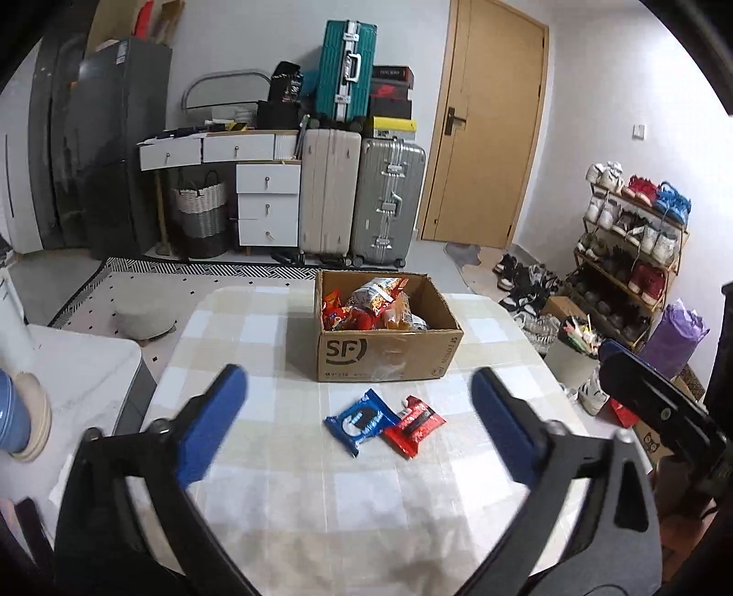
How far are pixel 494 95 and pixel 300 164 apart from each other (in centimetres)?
191.3

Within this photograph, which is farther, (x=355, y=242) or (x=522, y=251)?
(x=522, y=251)

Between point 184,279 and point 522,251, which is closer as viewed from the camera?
point 184,279

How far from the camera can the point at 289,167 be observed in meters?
1.56

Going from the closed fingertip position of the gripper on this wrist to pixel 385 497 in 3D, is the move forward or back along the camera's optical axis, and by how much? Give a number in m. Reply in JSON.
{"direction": "forward", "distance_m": 0.151}

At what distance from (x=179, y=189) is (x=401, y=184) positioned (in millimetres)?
1496

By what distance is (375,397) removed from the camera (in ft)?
1.36

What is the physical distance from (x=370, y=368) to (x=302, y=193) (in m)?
1.47

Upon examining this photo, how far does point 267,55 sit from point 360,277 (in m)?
2.16

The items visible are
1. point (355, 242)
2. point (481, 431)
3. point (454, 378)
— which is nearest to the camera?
point (481, 431)

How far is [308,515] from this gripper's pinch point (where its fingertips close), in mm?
274

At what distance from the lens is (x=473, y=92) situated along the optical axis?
1.89 m

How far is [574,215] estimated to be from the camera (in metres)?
1.92

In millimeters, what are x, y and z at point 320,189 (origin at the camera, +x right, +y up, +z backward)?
(-246, 608, -1643)

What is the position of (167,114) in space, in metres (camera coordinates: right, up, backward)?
(-1.627, 1.460, -1.598)

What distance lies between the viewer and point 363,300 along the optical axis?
47.9 centimetres

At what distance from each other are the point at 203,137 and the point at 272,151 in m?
0.47

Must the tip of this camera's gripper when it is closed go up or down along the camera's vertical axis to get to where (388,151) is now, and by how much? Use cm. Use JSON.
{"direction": "up", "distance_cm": 83.3}

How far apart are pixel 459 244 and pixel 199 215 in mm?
2319

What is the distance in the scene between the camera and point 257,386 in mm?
412

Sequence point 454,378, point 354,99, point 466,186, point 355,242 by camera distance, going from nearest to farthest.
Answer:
1. point 454,378
2. point 354,99
3. point 355,242
4. point 466,186

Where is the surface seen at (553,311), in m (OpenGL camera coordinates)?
(1.233, -0.150, -1.488)

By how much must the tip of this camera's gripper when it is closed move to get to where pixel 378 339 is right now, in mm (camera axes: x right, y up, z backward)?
(27, -40, -282)

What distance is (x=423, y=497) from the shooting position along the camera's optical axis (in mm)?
282

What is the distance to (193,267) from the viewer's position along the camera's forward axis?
66.64 inches

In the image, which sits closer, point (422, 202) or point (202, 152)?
point (202, 152)

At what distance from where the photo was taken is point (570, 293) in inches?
65.58
